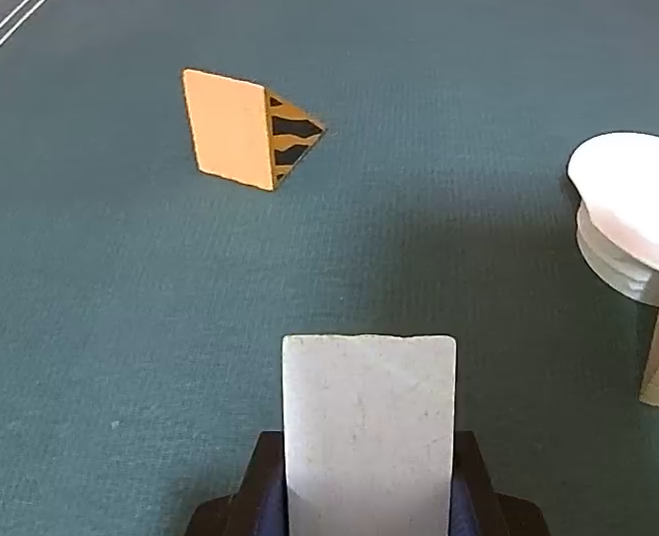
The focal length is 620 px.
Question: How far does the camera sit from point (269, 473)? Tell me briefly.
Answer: The depth of point (269, 473) is 98 millimetres.

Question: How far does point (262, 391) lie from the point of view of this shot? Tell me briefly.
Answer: Point (262, 391) is at a depth of 149 millimetres.

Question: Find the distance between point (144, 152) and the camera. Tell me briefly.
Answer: Seen from the camera, point (144, 152) lies at a depth of 220 millimetres.

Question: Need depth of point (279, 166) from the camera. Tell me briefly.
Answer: From the lens, point (279, 166) is about 199 millimetres away.

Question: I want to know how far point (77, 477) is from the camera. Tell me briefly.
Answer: The range from the camera to point (77, 477) is 133 millimetres.

